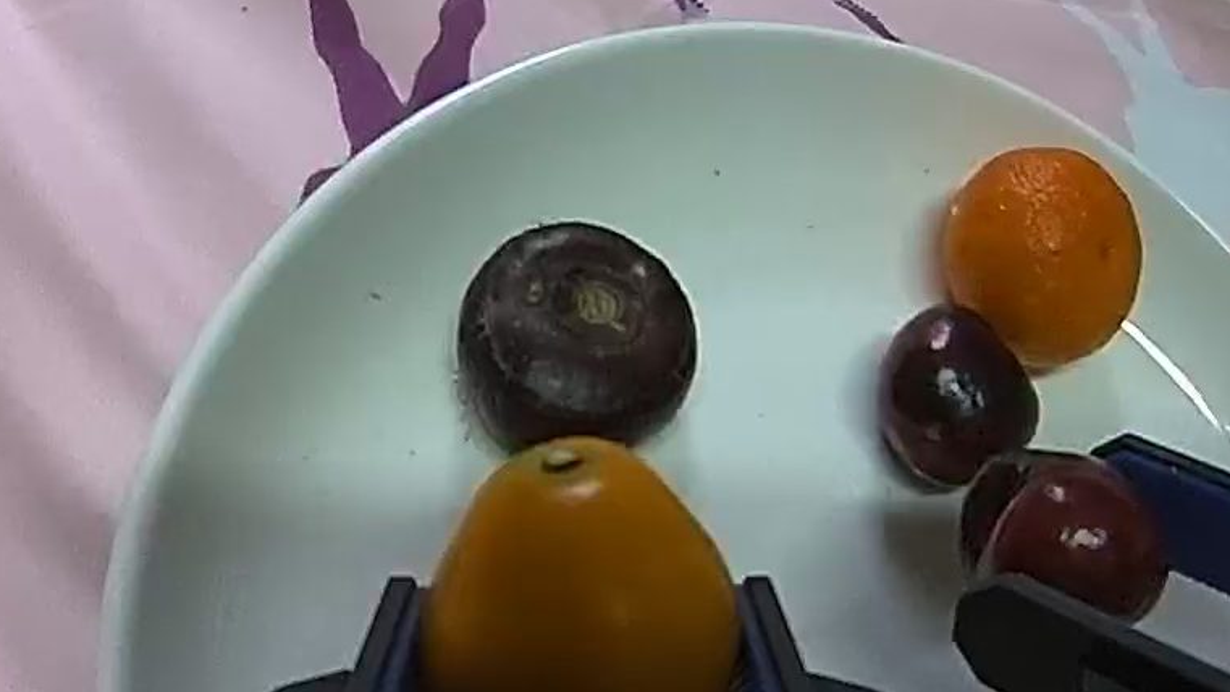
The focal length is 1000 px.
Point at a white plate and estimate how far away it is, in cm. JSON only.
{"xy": [252, 424], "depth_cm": 14.5}
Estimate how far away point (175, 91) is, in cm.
20.2
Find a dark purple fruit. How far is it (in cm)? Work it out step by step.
Location: (579, 335)
Endpoints: (456, 346), (693, 324)
Span in pixels = √((693 − 456)² + (346 − 324)²) = 238 px
True span ≈ 4.0 cm
Distance from the camera = focal length × true span ÷ span in pixels = 1000 × 4.0 ÷ 238 = 16.8 cm
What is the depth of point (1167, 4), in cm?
29.0
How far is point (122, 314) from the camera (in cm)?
17.4
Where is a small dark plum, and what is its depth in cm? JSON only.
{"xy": [956, 375], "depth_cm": 17.0}
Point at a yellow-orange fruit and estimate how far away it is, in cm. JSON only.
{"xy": [579, 618], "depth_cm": 9.8}
